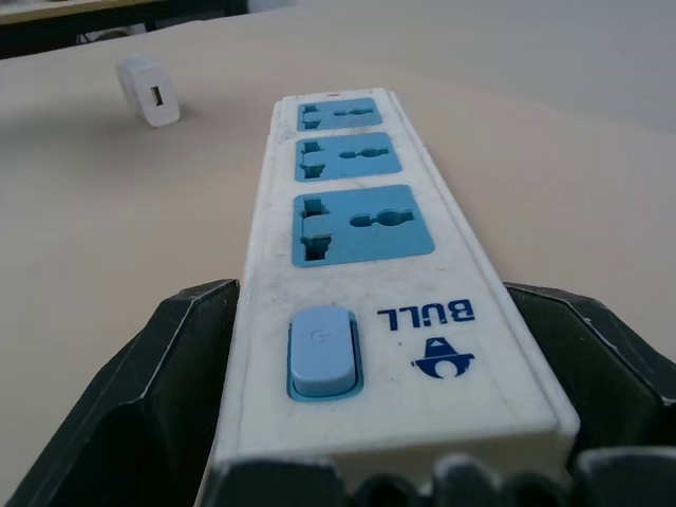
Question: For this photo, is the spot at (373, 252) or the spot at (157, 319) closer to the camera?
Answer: the spot at (157, 319)

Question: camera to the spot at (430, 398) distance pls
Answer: Close to 6.4 centimetres.

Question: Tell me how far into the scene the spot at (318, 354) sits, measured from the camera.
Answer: It's 6.7 centimetres away.

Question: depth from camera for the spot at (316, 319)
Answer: I'd say 7.2 centimetres.

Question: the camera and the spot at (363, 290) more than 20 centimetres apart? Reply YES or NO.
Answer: NO

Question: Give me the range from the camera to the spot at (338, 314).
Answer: Roughly 7.3 centimetres from the viewpoint.

